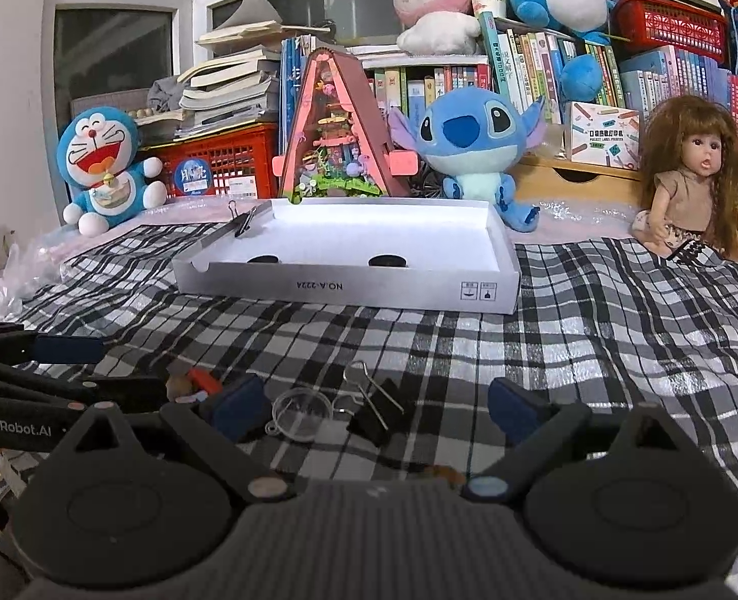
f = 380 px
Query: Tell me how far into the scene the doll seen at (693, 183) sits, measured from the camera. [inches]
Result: 13.7 in
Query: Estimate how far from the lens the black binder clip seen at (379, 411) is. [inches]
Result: 7.7 in
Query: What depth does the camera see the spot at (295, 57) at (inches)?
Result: 20.8 in
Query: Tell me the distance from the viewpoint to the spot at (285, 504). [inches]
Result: 2.1 in
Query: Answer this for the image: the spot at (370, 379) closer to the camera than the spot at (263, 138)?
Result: yes
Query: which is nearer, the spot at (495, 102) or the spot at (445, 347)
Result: the spot at (445, 347)
